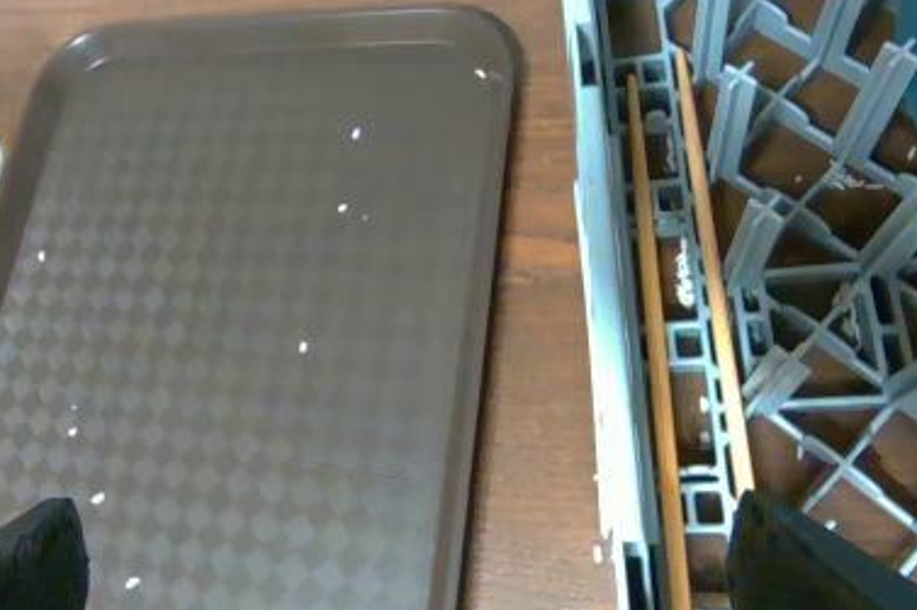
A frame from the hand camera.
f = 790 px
Is the chopsticks at (x=723, y=329) less than 19 cm away from the gripper tips or not? Return a boolean. false
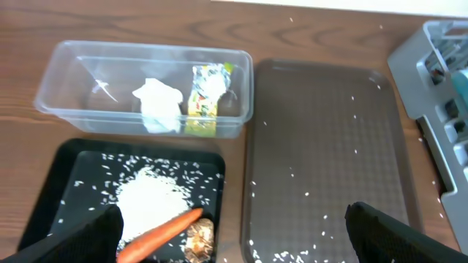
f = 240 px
Is the yellow-green wrapper at (x=206, y=98) less than 10 cm away from the gripper tips or not? Return a boolean. false
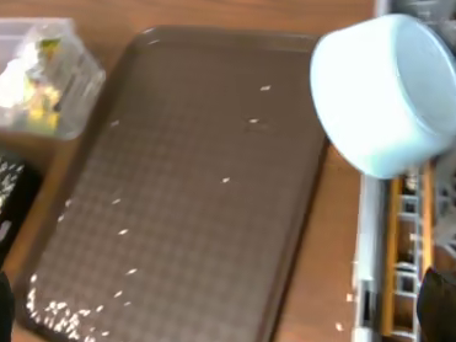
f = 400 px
Is the chopsticks at (x=392, y=251) less than 20 cm away from the gripper tips or not? Return a boolean. false
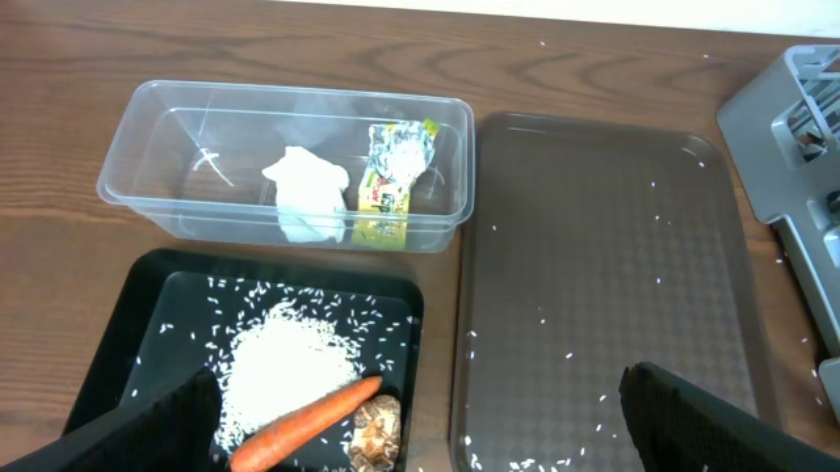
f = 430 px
Is the carrot at (x=309, y=420) less than 22 cm away from the gripper tips or not? Return a boolean. false
